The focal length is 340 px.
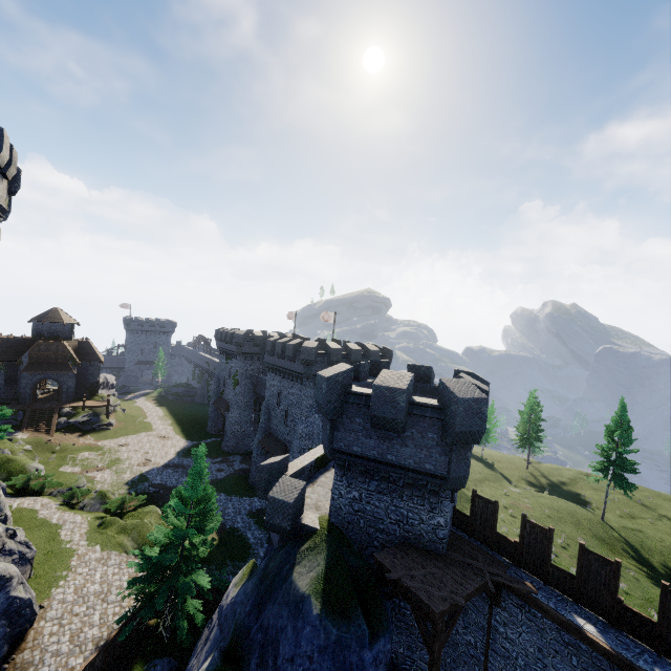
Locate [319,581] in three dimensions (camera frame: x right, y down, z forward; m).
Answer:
(-0.61, 9.21, 12.57)

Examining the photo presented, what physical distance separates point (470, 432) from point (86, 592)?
24.2 metres

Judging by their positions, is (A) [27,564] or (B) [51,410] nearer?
(A) [27,564]

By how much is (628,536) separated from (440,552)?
42509mm

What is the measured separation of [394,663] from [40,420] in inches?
2091

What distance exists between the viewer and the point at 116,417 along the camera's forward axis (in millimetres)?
54688

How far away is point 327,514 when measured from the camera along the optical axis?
17.2m

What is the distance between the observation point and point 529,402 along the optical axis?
2309 inches

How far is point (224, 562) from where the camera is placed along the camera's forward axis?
84.0 ft

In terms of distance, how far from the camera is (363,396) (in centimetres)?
1405

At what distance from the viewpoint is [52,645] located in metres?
17.2

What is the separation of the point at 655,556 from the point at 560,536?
36.5 feet

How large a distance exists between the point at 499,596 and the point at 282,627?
8.11 metres

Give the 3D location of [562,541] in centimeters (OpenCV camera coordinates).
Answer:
(2305, 2092, 3406)

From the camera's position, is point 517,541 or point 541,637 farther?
point 517,541

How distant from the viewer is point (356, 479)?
47.7 feet

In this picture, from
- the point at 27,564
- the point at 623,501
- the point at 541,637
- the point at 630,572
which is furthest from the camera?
the point at 623,501

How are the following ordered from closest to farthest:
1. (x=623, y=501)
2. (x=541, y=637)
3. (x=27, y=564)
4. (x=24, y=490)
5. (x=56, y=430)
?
(x=541, y=637) → (x=27, y=564) → (x=24, y=490) → (x=56, y=430) → (x=623, y=501)

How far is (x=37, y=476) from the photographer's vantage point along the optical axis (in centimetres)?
3041

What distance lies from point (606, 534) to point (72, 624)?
50390 mm

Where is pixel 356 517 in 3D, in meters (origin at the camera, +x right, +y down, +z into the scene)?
(0.93, 7.86, 14.50)

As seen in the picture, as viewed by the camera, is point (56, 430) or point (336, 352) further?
point (56, 430)

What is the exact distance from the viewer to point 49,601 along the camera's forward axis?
62.2 ft
